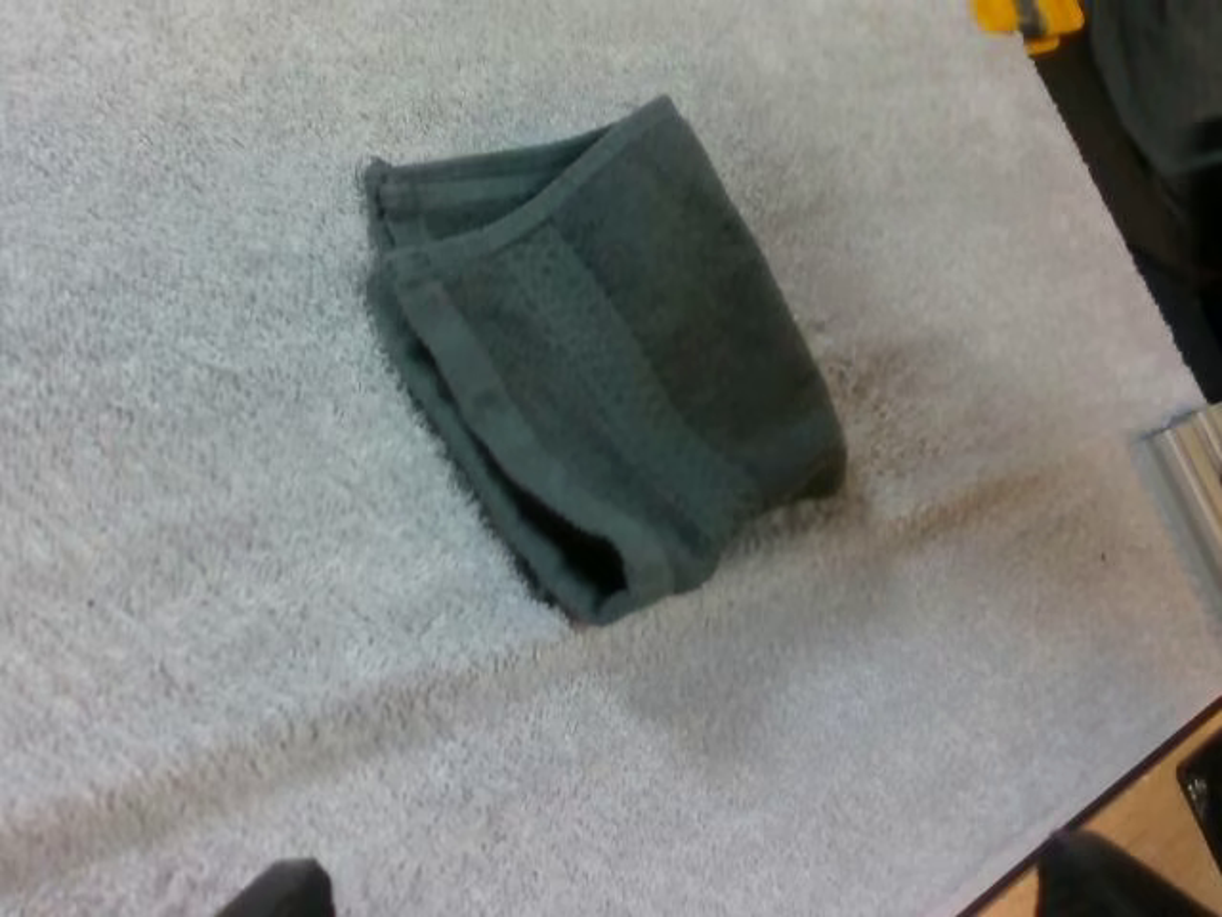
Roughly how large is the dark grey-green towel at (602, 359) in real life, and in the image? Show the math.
Real span ≈ 15.3 cm
Edges: (500, 153), (710, 574)
Span in pixels = √((710 - 500)² + (574 - 153)²) = 470 px
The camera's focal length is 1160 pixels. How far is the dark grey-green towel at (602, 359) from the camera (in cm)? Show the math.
Distance from the camera = focal length · real span / span in pixels = 1160 · 15.3 / 470 = 37.8 cm
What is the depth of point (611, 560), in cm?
35.8
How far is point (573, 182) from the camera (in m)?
0.382
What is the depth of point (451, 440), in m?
0.351
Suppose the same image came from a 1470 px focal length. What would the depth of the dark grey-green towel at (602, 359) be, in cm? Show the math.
Distance from the camera = focal length · real span / span in pixels = 1470 · 15.3 / 470 = 47.9 cm
